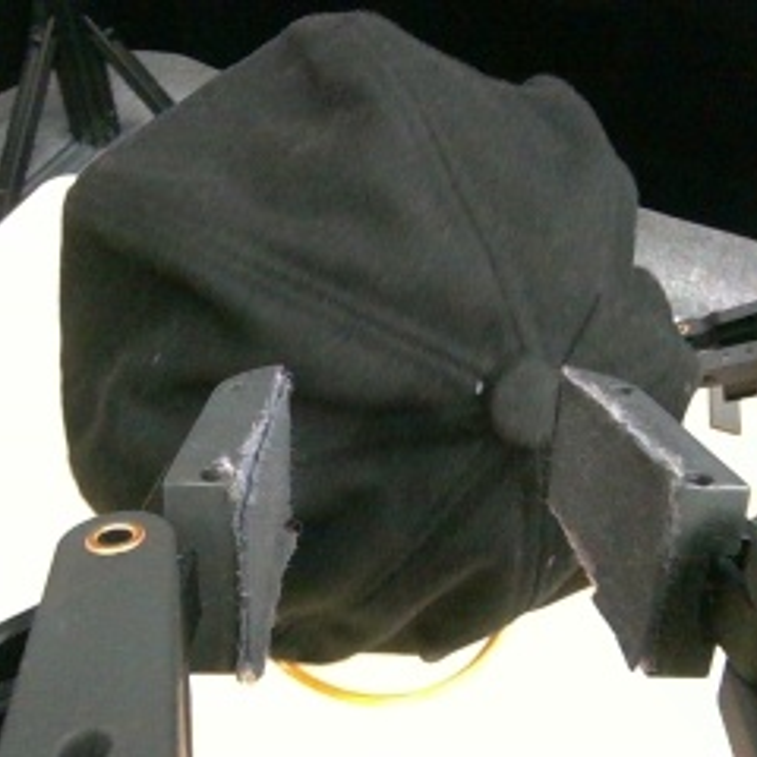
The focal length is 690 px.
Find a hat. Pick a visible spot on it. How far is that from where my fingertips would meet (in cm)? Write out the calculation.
Where the fingertips would meet: pixel (421, 424), depth ≈ 11.4 cm
Hat: pixel (354, 225), depth ≈ 15.7 cm
Ahead = object depth − fingertip depth = 15.7 − 11.4 = 4.3 cm
Right of the fingertips ≈ -1.1 cm
Down from the fingertips ≈ -4.3 cm
Total distance = √(ahead² + right² + down²) = √(4.3² + (-1.1)² + (-4.3)²) = 6.2 cm
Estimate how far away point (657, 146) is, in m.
1.29
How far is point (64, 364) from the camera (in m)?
0.20
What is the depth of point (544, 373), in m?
0.15
